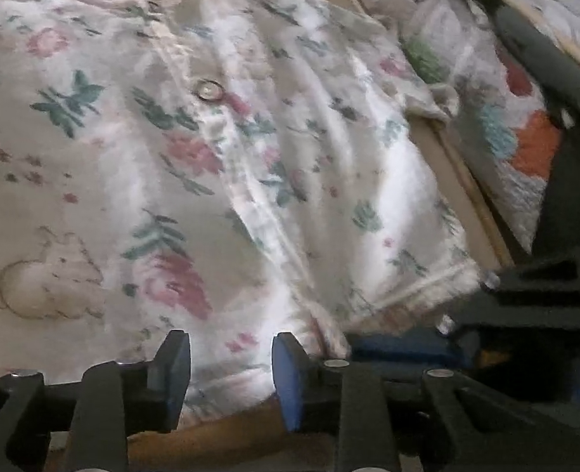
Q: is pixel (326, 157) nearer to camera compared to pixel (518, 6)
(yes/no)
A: yes
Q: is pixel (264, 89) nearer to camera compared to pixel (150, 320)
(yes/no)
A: no
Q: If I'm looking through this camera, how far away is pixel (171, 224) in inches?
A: 7.8
